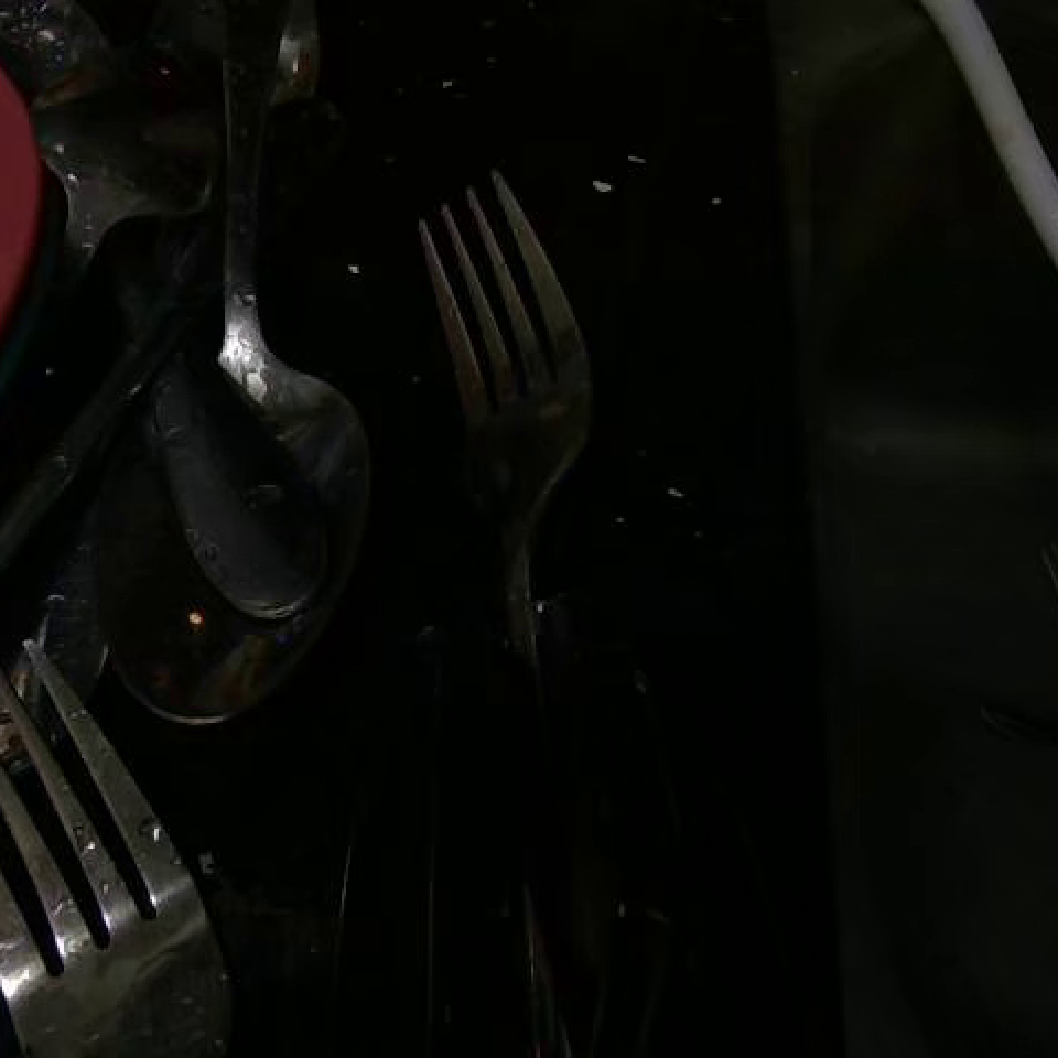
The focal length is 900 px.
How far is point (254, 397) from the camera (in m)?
0.145
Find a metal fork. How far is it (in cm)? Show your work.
Location: (527, 391)
Edge pixels: (468, 432), (589, 408)
Apparent size = √((589 − 468)² + (432 − 408)²) = 123 px
True size ≈ 1.9 cm
Depth = focal length × true size / apparent size = 900 × 1.9 / 123 = 13.9 cm
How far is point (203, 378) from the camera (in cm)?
14.6
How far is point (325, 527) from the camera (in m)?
0.136
